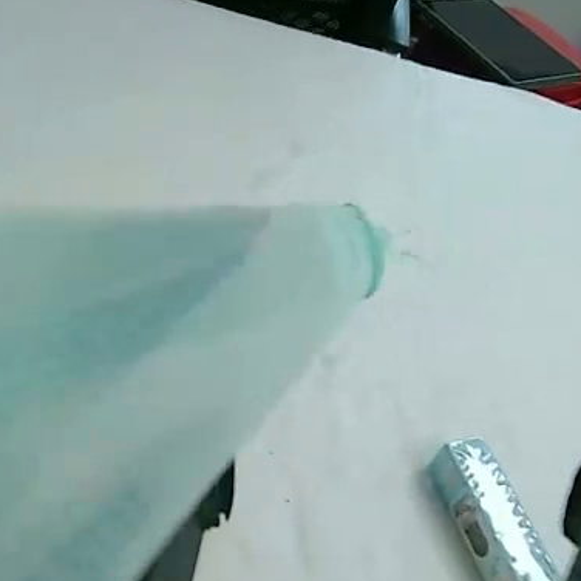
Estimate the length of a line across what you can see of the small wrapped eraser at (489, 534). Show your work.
Actual size ≈ 2.0 cm
Opposite edges: (466, 546), (526, 516)
Apparent size = √((526 − 466)² + (546 − 516)²) = 67 px
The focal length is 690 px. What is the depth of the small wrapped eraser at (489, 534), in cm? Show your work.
Distance from the camera = focal length × actual size ÷ apparent size = 690 × 2.0 ÷ 67 = 20.6 cm
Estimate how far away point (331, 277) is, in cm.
28.1
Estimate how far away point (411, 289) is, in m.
0.290
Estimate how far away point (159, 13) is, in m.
0.378
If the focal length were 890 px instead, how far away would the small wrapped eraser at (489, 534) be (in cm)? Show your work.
Distance from the camera = focal length × actual size ÷ apparent size = 890 × 2.0 ÷ 67 = 26.6 cm
